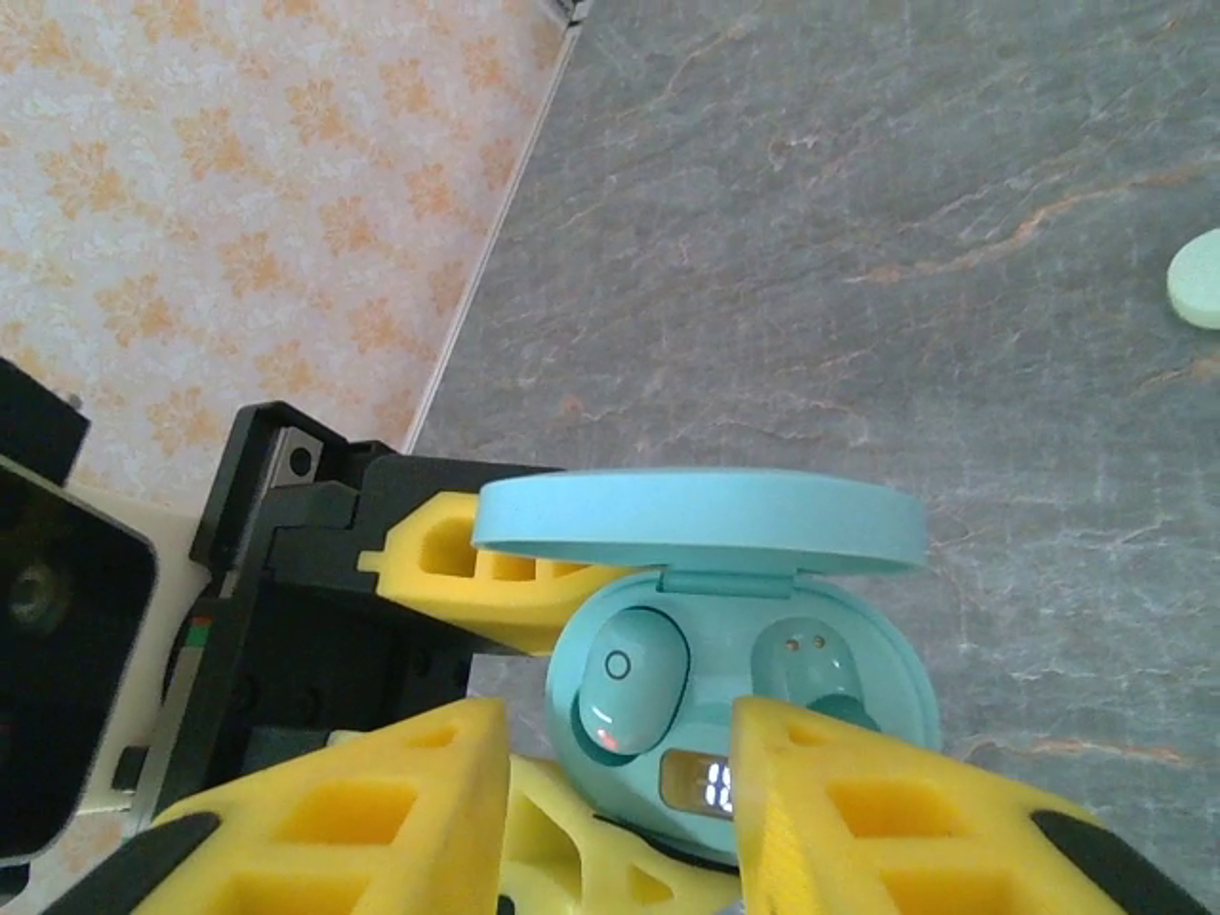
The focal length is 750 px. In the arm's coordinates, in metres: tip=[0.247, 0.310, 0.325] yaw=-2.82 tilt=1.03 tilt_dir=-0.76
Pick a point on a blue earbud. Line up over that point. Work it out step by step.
Blue earbud: at (637, 666)
Spot straight below the gripper: (700, 736)
Error right in the picture ≈ -0.006 m
Error up in the picture ≈ 0.009 m
Picture right, in the arm's axes = (cos(yaw), sin(yaw)) = (cos(-2.82), sin(-2.82)) = (-0.949, -0.316)
Picture up, in the arm's axes = (-sin(yaw), cos(yaw)) = (0.316, -0.949)
Move = error right × picture right + error up × picture up = -0.006 × (-0.949, -0.316) + 0.009 × (0.316, -0.949) = (0.009, -0.007) m
New position = tip + move = (0.247, 0.310) + (0.009, -0.007) = (0.256, 0.303) m
Distance to move = √(0.009² + (-0.007)²) = 0.011 m
Lined up already (within 0.02 m)? 0.011 < 0.02, so yes
